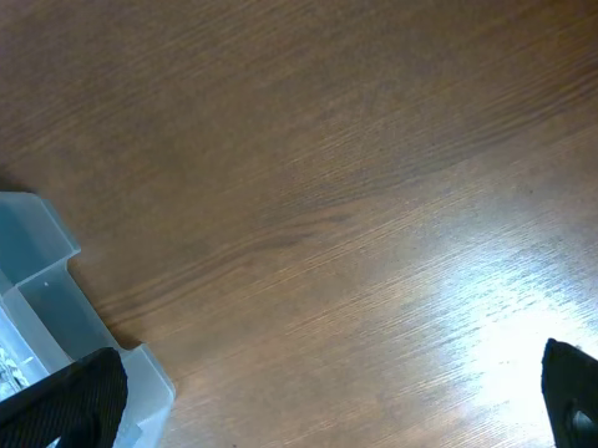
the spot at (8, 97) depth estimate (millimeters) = 358
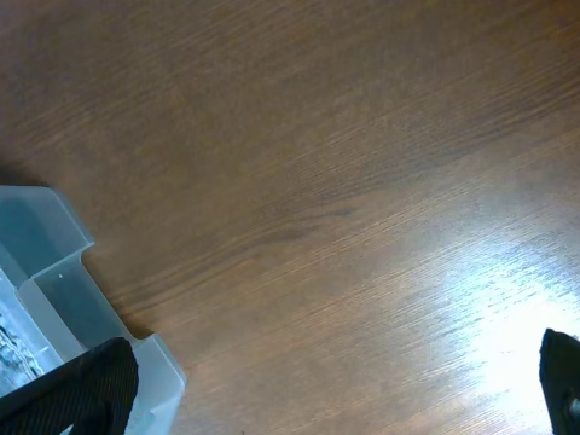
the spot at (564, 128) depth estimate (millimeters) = 341
